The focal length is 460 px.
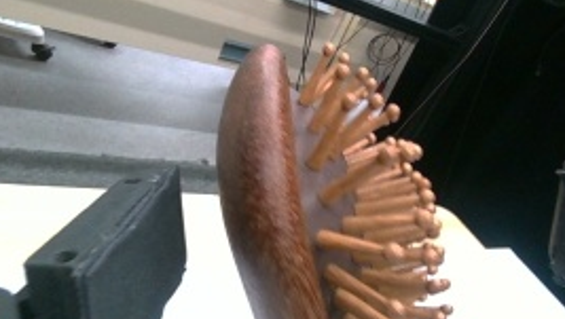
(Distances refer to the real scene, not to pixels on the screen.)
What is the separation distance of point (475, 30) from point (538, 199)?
52.0cm

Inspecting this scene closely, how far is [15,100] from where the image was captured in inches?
56.46

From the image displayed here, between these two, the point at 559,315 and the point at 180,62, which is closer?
the point at 559,315

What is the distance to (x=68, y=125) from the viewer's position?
4.687 feet

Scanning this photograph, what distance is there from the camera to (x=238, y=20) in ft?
4.474

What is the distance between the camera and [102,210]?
0.079 metres

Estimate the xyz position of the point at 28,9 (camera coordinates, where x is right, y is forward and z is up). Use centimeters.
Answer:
(-61.7, 117.5, 36.8)

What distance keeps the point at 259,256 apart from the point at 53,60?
1.862 meters

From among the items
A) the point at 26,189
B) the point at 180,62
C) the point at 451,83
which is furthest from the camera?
the point at 180,62

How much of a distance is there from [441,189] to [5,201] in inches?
56.07

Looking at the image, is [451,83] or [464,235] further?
[451,83]

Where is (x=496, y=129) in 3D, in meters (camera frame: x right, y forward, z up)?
(0.680, 1.404, 0.094)

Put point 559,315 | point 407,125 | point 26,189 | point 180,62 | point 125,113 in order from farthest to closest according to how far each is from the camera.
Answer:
point 180,62 > point 125,113 > point 407,125 > point 559,315 > point 26,189

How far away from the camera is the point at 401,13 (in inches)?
46.68

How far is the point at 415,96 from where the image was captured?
4.657 feet

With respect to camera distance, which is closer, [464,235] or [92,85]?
[464,235]

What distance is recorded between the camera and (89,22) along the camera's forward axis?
124.0 cm

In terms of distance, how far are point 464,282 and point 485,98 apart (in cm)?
107.9

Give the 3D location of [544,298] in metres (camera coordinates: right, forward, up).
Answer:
(0.280, 0.464, -0.149)

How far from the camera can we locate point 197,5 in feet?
4.258

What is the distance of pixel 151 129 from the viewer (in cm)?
158.6

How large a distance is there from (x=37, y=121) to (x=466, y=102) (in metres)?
1.273

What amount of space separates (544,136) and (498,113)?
18.0 centimetres
